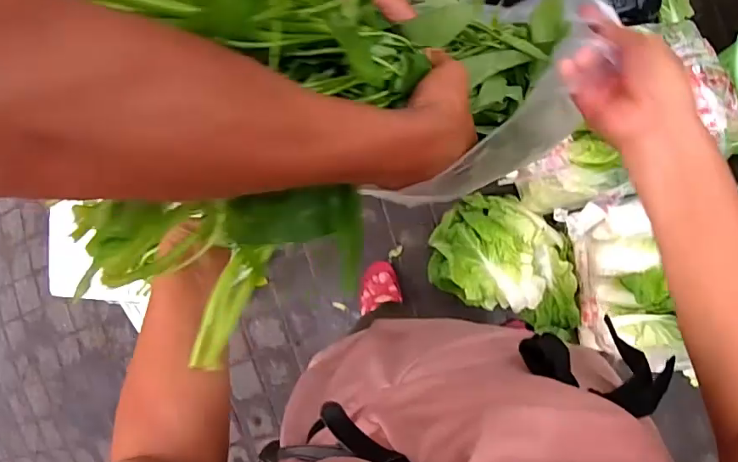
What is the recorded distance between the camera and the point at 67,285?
4.049 feet

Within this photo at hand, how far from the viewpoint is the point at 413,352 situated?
39.6cm

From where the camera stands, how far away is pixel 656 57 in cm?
29.2

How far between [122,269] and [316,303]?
0.97m

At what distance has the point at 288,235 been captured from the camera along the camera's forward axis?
309 millimetres

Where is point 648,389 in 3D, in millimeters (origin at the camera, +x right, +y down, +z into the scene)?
(187, 105, 303)

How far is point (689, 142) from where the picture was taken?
0.27 meters

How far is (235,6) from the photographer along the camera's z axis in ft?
0.68

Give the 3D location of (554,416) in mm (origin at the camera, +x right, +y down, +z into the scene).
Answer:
(98, 99, 254)

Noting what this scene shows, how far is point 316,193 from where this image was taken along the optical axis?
0.32 metres

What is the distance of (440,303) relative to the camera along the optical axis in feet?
4.03

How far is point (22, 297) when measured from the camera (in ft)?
4.18

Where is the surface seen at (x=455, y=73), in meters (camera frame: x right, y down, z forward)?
(0.056, -0.108, 0.341)
